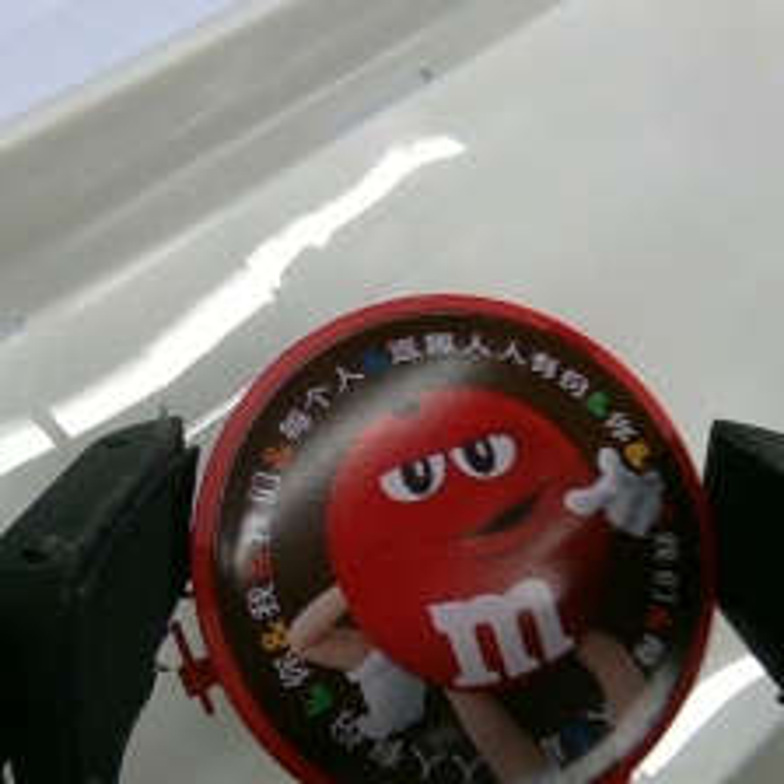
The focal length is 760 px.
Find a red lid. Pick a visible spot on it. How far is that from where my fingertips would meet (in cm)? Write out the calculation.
Where the fingertips would meet: at (442, 470), depth ≈ 11.4 cm
Red lid: at (453, 540), depth ≈ 9.0 cm
Ahead = object depth - fingertip depth = 9.0 - 11.4 = -2.4 cm
Right of the fingertips ≈ -0.1 cm
Down from the fingertips ≈ 0.7 cm
Straight-line distance = √(ahead² + right² + down²) = √((-2.4)² + (-0.1)² + 0.7²) = 2.5 cm
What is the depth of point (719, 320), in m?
0.191
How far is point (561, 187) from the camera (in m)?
0.194
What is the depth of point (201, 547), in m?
0.077
